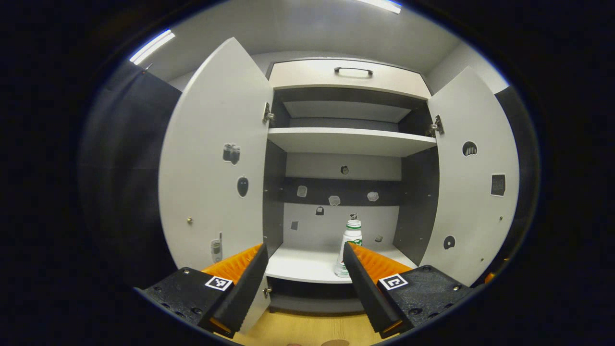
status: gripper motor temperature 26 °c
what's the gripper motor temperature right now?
the gripper motor is at 26 °c.
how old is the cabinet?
i can't tell the cabinet's age from a photo.
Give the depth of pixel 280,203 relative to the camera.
~58.1 centimeters
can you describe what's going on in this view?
a white and dark grey cabinet stands with both doors open, and a white bottle with green markings sits on its lower shelf. there are stickers or patches scattered over the doors and the back panel. two black and orange gripper fingers reach in from the bottom of the view.
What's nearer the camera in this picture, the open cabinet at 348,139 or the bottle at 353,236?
the bottle
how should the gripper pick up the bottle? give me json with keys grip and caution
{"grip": "close both fingers gently around the sides of the body", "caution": "keep it upright and lift it clear of the shelf before pulling back"}
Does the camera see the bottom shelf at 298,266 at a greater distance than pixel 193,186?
yes
